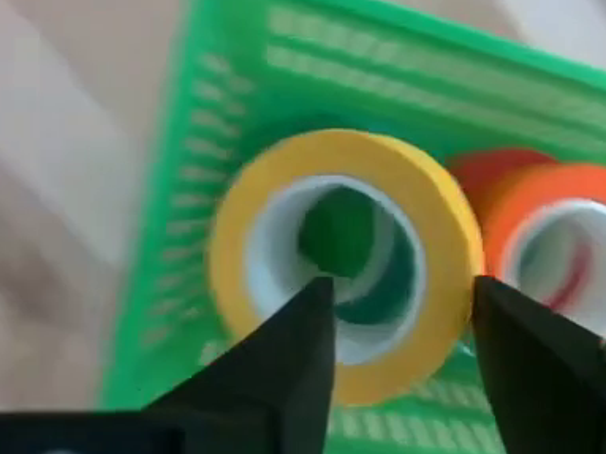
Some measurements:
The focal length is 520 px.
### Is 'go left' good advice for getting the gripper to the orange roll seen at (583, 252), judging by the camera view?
no

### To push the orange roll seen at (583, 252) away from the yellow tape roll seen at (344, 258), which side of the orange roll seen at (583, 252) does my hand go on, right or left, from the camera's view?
left

